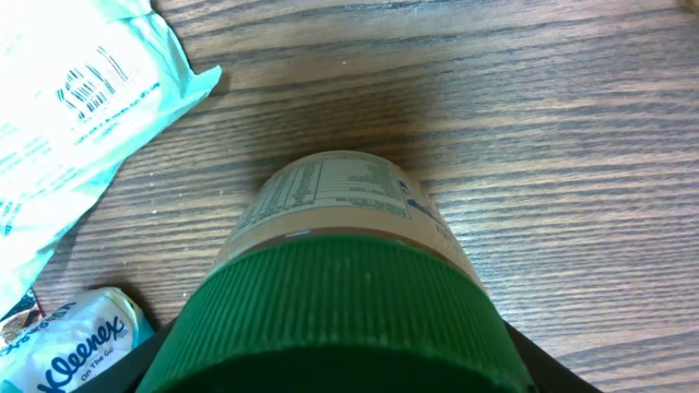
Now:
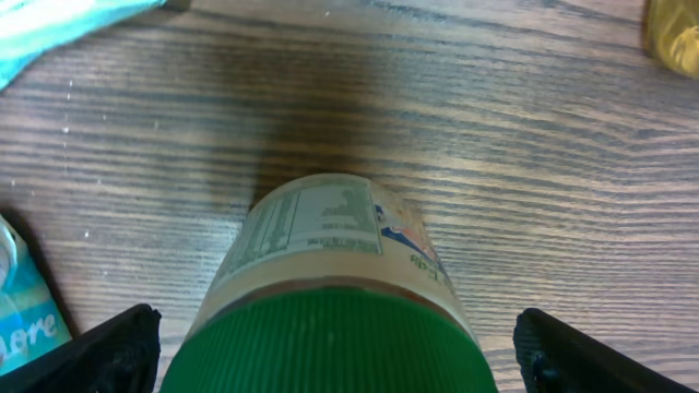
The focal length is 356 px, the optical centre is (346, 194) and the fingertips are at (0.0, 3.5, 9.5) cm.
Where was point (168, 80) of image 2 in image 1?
[223, 152]
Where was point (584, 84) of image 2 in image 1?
[621, 59]
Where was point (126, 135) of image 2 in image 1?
[199, 206]
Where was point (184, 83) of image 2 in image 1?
[236, 152]
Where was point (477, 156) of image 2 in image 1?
[521, 157]
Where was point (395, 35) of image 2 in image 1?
[411, 65]
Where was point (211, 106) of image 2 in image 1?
[262, 166]
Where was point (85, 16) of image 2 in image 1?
[154, 123]
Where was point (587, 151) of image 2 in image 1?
[643, 125]
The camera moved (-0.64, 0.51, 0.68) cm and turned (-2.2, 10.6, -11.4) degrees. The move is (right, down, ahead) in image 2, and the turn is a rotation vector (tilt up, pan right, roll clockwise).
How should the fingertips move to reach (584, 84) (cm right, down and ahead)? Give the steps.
In image 1: (621, 59)
Lens distortion: small
Corrected for the turn = (621, 59) rotated by (2.2, -10.6, 11.4) degrees = (550, 105)
Disparity in x = 550 - 584 = -34 px
Pixels from centre = 550 - 346 = 204 px
Depth = (focal length * move right - pixels from centre * move ahead) / disparity = (356 * (-0.64) - 204 * 0.68) / (-34) = (-227.84 - 138.72) / (-34) = -366.56 / (-34) = 10.8 cm
Right of the camera = (x - centre x) * depth / focal length = (584 - 346) * 10.8 / 356 = 7.2 cm
Down from the camera = (y - centre y) * depth / focal length = (84 - 194) * 10.8 / 356 = -3.3 cm
From the fingertips = (right, down, depth) - fingertips = (7.2, -3.3, 10.8) - (0.0, 3.5, 9.5) = (7.2, -6.8, 1.3) cm
Would the fingertips close on that exact spot? no
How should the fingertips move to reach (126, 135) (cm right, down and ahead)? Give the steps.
In image 1: (199, 206)
Lens distortion: small
Corrected for the turn = (199, 206) rotated by (2.2, -10.6, 11.4) degrees = (117, 154)
Disparity in y = 154 - 135 = 19 px
Pixels from centre = 154 - 194 = -40 px
Depth = (focal length * move down - pixels from centre * move ahead) / disparity = (356 * 0.51 - (-40) * 0.68) / 19 = (181.56 - (-27.2)) / 19 = 208.76 / 19 = 11.0 cm
Right of the camera = (x - centre x) * depth / focal length = (126 - 346) * 11.0 / 356 = -6.8 cm
Down from the camera = (y - centre y) * depth / focal length = (135 - 194) * 11.0 / 356 = -1.8 cm
From the fingertips = (right, down, depth) - fingertips = (-6.8, -1.8, 11.0) - (0.0, 3.5, 9.5) = (-6.8, -5.3, 1.5) cm
Would the fingertips close on that exact spot? no
